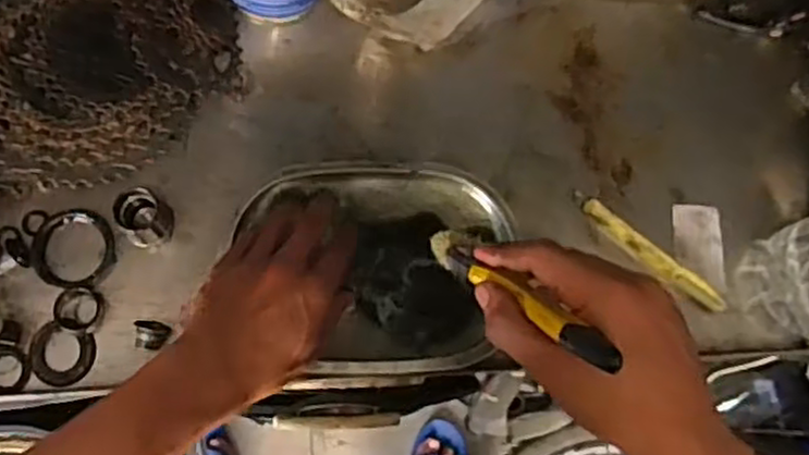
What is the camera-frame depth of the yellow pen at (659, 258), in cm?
58.6
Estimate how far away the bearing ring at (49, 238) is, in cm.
58.2
